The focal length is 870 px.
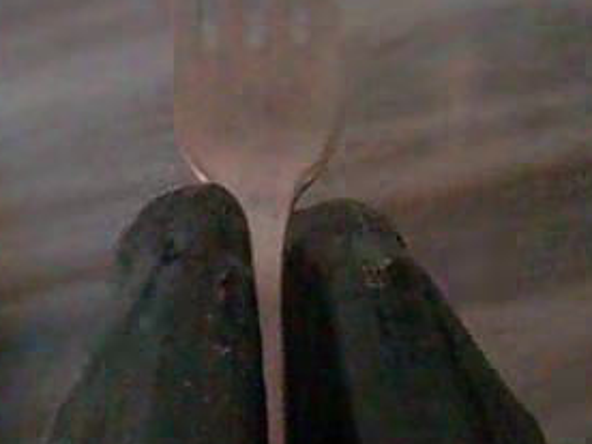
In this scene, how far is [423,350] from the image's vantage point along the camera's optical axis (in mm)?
70

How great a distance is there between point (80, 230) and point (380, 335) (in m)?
0.158

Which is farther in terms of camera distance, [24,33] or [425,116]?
[24,33]

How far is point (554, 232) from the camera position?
0.195 meters

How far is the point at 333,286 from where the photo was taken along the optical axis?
0.076 metres

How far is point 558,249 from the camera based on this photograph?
19.1 centimetres

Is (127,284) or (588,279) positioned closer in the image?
(127,284)

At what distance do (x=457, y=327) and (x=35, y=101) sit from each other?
0.730ft

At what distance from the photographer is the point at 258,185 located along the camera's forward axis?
0.105m

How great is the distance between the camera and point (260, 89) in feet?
0.376

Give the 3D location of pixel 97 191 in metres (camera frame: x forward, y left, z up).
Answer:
(0.227, 0.053, 0.008)

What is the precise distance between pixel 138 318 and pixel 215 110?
0.049 metres

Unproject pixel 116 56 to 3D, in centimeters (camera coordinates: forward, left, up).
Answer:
(28.5, 6.1, 5.6)

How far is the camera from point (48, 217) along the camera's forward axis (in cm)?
22.1

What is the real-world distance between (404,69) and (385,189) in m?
0.055

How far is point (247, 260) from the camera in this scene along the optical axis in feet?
0.262
